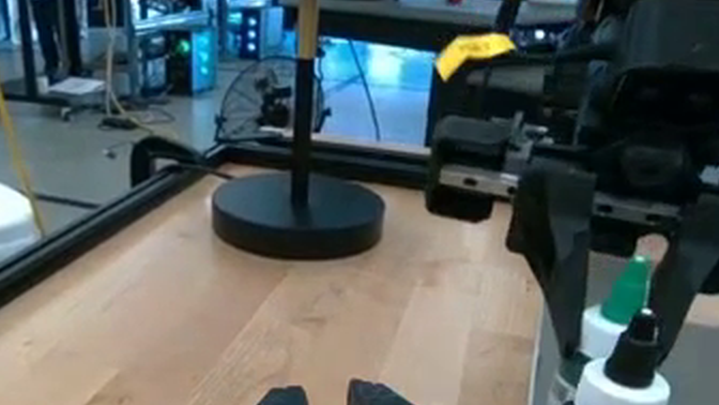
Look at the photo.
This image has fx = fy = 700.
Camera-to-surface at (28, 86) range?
419.9 cm

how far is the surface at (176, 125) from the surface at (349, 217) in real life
340.7 cm

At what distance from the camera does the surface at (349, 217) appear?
59.6 cm

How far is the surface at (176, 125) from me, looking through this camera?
381.9 cm

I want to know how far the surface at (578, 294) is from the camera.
29.8 cm

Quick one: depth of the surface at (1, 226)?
116.5 cm

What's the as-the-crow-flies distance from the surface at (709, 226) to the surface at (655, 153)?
3.9 cm

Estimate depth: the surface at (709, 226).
30.4 cm

